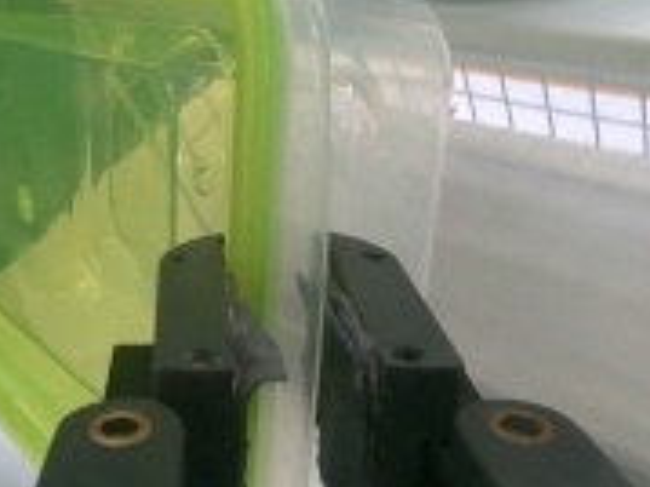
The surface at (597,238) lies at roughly 39.5 cm from the camera.
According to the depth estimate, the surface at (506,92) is 49.5 cm from the camera.
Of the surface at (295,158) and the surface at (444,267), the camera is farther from the surface at (444,267).
